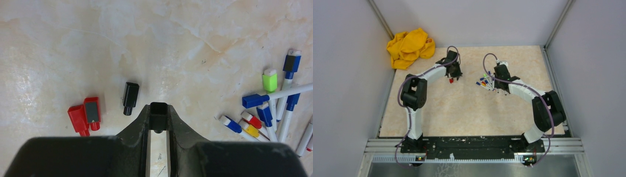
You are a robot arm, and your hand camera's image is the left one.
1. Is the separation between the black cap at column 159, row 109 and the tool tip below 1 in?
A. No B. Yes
B
